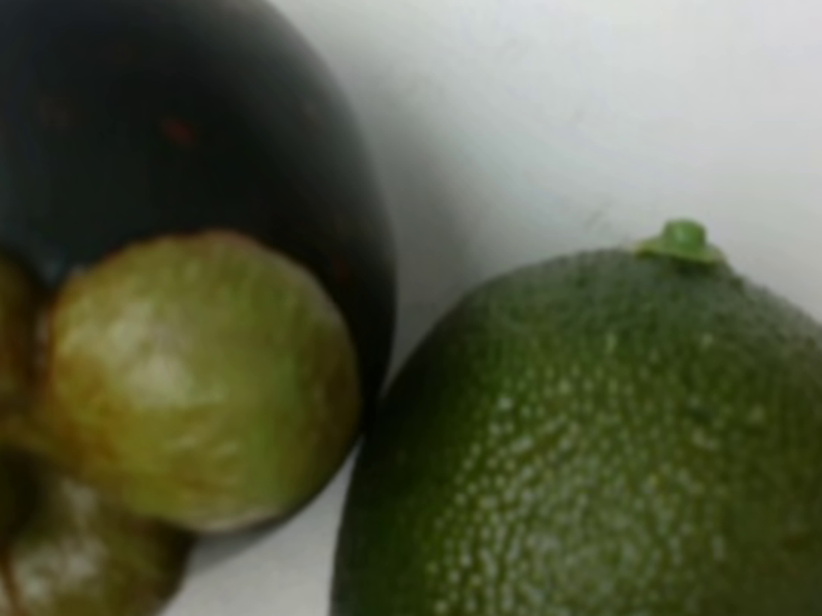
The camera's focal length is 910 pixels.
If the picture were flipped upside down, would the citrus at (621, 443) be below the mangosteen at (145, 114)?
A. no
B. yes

A

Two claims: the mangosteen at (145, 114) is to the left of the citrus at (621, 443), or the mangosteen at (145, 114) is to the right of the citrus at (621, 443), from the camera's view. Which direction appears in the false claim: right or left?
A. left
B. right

B

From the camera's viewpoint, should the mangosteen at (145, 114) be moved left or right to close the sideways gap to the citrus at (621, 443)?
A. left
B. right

B

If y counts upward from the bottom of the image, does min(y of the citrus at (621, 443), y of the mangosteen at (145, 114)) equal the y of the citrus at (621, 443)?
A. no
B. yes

B

